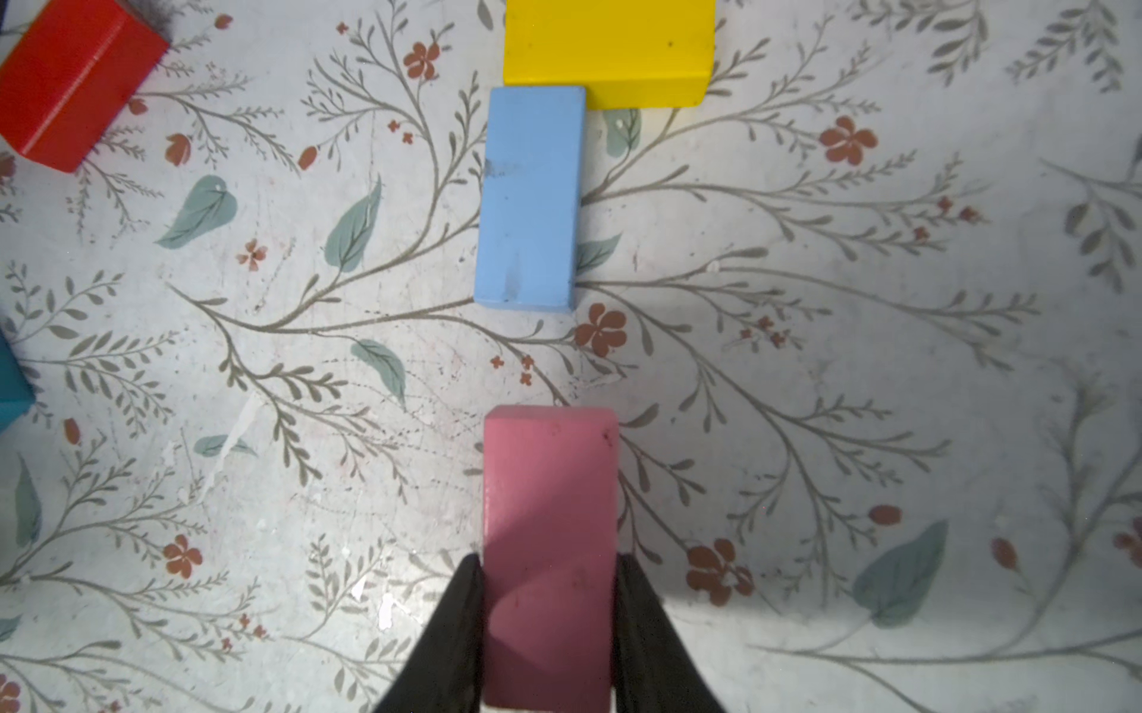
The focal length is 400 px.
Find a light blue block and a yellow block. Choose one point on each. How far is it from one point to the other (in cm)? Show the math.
Light blue block: pixel (532, 196), depth ≈ 11.6 cm
Yellow block: pixel (609, 49), depth ≈ 11.6 cm
Offset across the image ≈ 4.6 cm
Depth offset = 11.6 - 11.6 = 0.0 cm
Distance = √(offset across the image² + depth offset²) = √(4.6² + 0.0²) = 4.6 cm
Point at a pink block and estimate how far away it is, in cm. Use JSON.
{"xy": [549, 481], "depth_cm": 8.5}
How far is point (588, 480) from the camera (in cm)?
8.4
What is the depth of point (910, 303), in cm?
11.7
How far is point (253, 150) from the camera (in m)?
0.144
